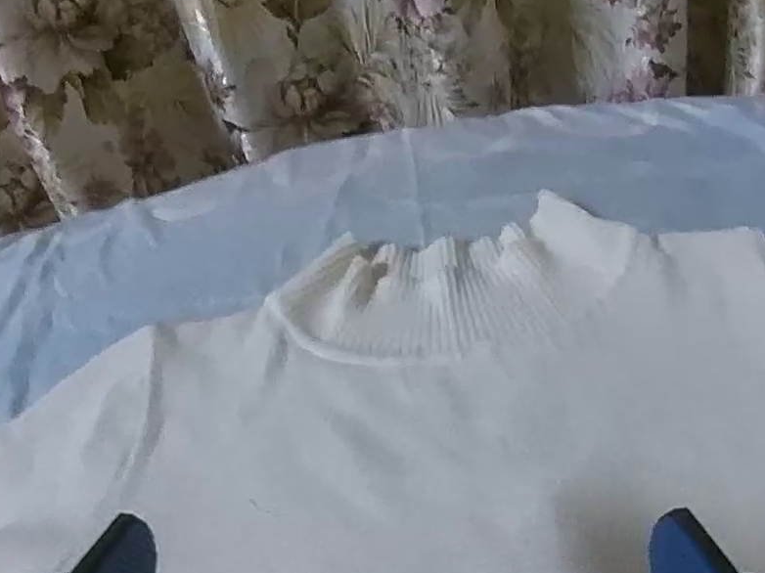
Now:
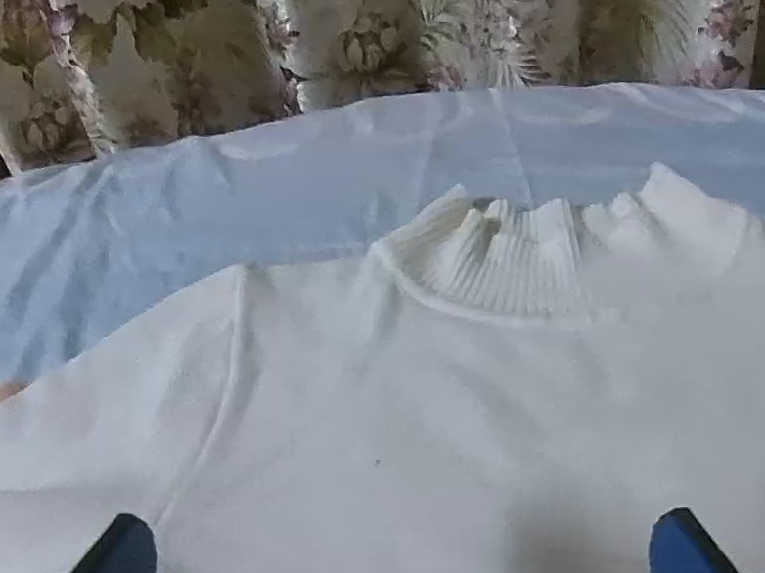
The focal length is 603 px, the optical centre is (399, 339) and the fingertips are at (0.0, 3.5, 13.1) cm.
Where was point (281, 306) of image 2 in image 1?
[185, 360]
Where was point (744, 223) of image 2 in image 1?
[632, 241]
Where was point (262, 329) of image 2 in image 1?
[169, 381]
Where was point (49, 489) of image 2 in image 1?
out of view
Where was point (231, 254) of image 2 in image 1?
[152, 313]
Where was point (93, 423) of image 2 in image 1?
[31, 473]
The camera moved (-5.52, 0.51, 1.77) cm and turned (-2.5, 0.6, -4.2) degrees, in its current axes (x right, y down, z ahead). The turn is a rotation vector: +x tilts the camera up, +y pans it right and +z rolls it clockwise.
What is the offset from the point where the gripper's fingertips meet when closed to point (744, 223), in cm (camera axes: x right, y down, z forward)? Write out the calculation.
In image 1: (632, 241)
Lens distortion: too large to triangulate
Depth by eye ~ 26.0 cm
Right of the camera ~ 17.2 cm
Down from the camera ~ -5.8 cm
Offset = (right, down, depth) - fingertips = (17.2, -5.8, 26.0) - (0.0, 3.5, 13.1) = (17.2, -9.3, 12.9) cm
Would the fingertips close on that exact spot? no
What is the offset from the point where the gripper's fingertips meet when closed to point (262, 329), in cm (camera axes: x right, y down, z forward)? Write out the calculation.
In image 1: (169, 381)
Lens distortion: too large to triangulate
Depth by eye ~ 26.1 cm
Right of the camera = (x - centre x) * depth / focal length = (262 - 399) * 26.1 / 603 = -5.9 cm
Down from the camera = (y - centre y) * depth / focal length = (329 - 339) * 26.1 / 603 = -0.4 cm
Offset = (right, down, depth) - fingertips = (-5.9, -0.4, 26.1) - (0.0, 3.5, 13.1) = (-5.9, -3.9, 13.0) cm
Would the fingertips close on that exact spot? no
